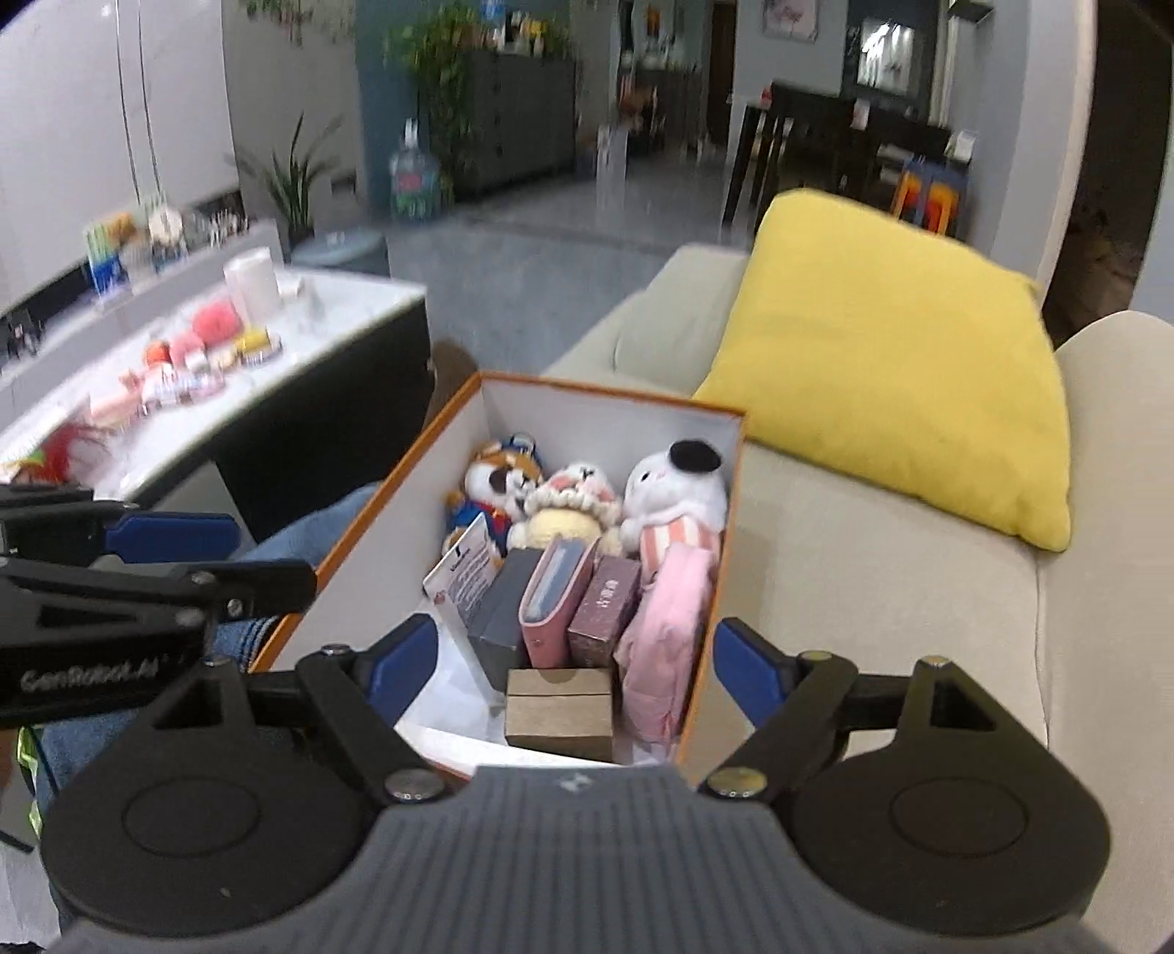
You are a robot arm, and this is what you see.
1. Between the beige sofa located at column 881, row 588 and the pink pouch, which is at greater depth?
The beige sofa
2. Of the two, the orange-edged box located at column 713, row 585 and the white-topped table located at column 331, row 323, which one is farther back?
The white-topped table
3. longest dimension the pink wallet
7.9 cm
4. Can you tell whether the pink wallet is broader than 6 cm?
No
5. Which sits closer to the camera, the pink wallet or the yellow cushion, in this frame?
The pink wallet
6. Can you tell how far the brown box located at column 560, row 709 is from the camera?
27.3 cm
7. Which is the more faraway one, the cream doll or the maroon box located at column 602, row 610?
The cream doll
